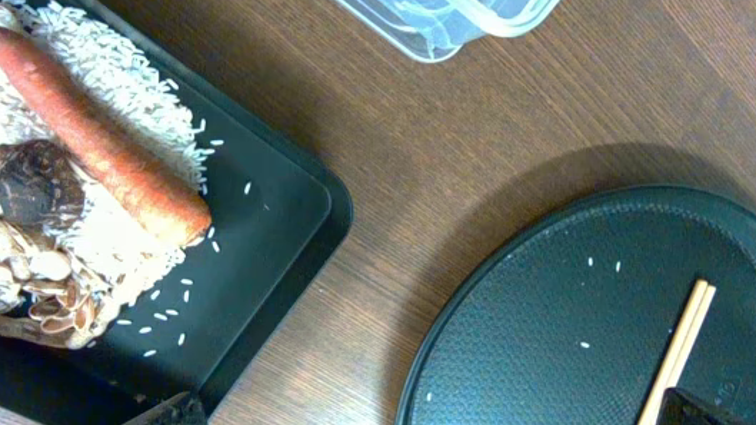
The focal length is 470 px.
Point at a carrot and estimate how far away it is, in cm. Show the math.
Location: (163, 202)
Edges: (73, 152), (107, 117)
Size in pixels = sqrt((107 - 73)**2 + (152 - 117)**2) = 49 px
True size ~ 2.3 cm
Distance from the camera = focal length * true size / size in pixels = 470 * 2.3 / 49 = 22.1 cm
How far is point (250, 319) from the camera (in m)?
0.28
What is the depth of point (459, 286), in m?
0.31
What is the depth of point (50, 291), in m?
0.24
